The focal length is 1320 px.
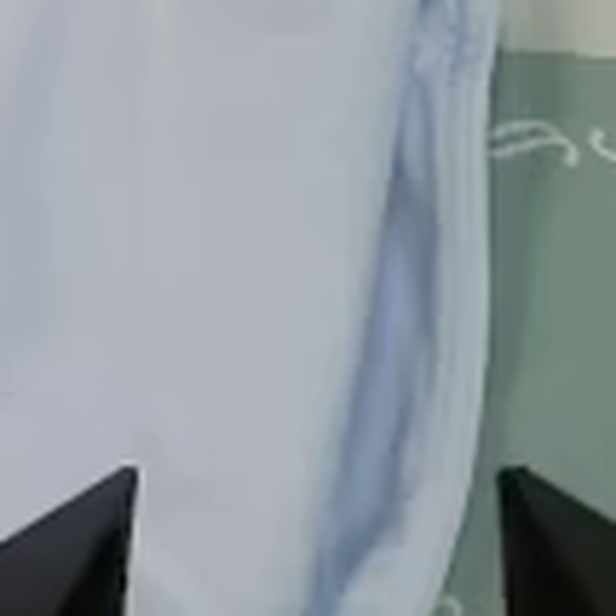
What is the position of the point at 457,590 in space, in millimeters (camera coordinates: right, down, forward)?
(37, 70, 331)

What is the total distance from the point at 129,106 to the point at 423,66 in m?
0.085

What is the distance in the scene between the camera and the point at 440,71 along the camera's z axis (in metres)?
0.295

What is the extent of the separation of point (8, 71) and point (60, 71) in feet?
0.054

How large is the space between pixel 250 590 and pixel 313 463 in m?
0.044

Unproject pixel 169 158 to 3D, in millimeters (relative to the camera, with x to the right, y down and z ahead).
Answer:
(-35, -38, 337)

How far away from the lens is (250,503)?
1.160ft

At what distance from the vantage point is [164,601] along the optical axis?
37.9 cm

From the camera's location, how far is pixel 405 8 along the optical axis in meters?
0.294

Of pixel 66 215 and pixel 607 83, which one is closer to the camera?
pixel 607 83

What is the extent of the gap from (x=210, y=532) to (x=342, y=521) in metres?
0.041

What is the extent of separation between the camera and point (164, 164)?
33.9 centimetres

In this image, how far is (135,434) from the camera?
36.9 centimetres

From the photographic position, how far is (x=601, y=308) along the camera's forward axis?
291 millimetres

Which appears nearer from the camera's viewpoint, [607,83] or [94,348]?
[607,83]

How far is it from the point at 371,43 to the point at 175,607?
0.172 m

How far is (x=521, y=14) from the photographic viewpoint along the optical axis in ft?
0.923

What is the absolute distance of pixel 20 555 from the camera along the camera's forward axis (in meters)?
0.159

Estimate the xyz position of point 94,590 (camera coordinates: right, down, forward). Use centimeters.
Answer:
(-2.7, 3.6, 16.8)

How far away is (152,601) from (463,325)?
0.440 ft
